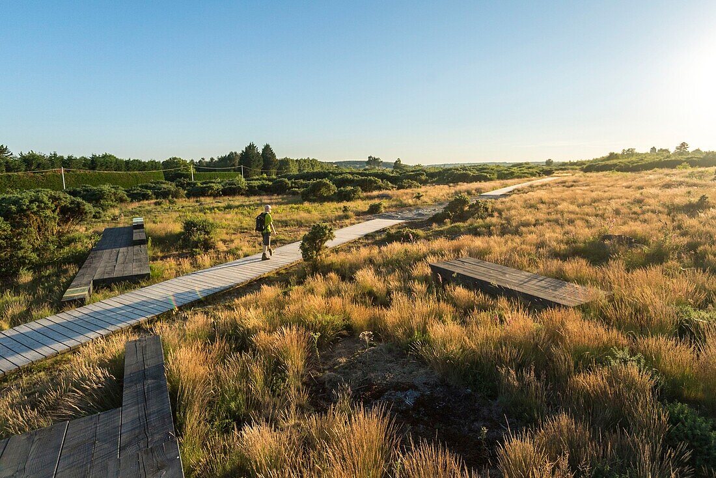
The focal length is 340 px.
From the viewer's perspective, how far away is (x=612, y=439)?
224 cm

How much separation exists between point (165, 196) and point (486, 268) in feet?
125

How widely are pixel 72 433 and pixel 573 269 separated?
741 centimetres

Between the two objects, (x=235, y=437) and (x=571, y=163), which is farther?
(x=571, y=163)

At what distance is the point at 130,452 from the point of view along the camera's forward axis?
2234 millimetres

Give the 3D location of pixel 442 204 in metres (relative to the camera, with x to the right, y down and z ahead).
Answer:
(5.98, -2.47, 23.92)

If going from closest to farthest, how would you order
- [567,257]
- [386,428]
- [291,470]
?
[291,470]
[386,428]
[567,257]

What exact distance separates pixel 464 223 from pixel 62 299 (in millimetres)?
13287

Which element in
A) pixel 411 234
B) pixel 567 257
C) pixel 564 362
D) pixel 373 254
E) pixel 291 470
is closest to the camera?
pixel 291 470

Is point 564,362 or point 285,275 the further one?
point 285,275

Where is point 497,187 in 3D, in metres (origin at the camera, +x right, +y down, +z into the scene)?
(13.36, -4.89, 32.28)

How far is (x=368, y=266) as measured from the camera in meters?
8.45

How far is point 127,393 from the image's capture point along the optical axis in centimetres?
291

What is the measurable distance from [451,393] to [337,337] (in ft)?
6.22

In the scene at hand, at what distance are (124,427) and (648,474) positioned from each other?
3.36 meters

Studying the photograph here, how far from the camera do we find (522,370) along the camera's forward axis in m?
3.26

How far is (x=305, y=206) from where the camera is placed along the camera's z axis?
2288cm

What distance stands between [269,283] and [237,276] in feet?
3.41

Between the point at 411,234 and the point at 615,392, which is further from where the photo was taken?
the point at 411,234

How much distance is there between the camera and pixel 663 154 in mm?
64250

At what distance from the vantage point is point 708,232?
329 inches

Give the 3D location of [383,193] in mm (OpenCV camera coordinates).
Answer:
(2291, -4195, 30828)

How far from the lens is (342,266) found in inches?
348
